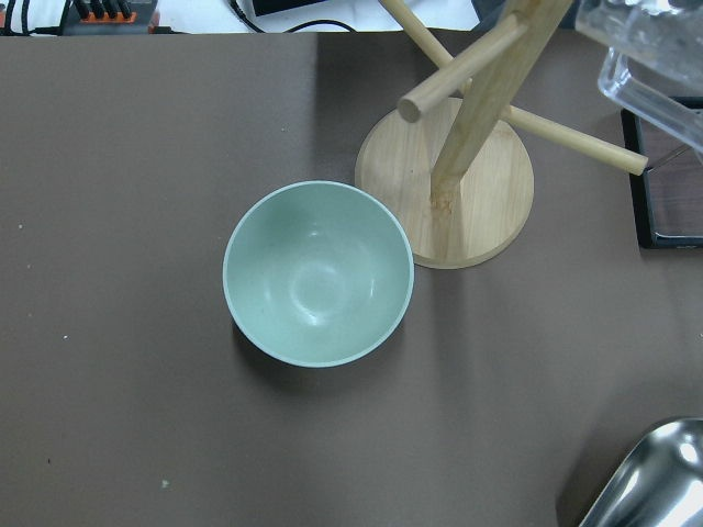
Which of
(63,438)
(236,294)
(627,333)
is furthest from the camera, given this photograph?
(627,333)

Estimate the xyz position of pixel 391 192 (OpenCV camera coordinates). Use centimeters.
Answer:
(3.2, -5.7, 42.1)

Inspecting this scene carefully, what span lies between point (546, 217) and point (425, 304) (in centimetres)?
12.8

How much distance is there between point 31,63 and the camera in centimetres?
45.0

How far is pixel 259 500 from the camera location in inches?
14.86

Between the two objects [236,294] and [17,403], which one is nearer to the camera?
[236,294]

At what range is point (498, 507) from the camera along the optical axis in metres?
0.379

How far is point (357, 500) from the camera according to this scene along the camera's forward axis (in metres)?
0.379

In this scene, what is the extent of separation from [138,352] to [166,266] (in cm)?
7.1

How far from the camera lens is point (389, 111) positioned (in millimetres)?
447

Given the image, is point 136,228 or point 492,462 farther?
point 136,228

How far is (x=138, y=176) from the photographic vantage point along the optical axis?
0.430 meters

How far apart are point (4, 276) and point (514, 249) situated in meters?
0.416

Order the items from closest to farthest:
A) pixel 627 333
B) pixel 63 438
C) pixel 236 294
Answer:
pixel 236 294
pixel 63 438
pixel 627 333

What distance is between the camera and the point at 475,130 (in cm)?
31.1

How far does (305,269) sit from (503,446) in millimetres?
205

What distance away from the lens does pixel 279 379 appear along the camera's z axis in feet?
1.300

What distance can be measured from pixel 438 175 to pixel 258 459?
0.842 feet

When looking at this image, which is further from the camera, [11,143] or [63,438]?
[11,143]

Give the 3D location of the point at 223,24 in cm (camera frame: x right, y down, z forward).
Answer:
(-14.6, -26.7, 57.1)

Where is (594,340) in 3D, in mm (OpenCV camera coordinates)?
(194, 63, 408)

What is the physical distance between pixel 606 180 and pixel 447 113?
0.149 m

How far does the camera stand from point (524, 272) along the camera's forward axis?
1.372 feet
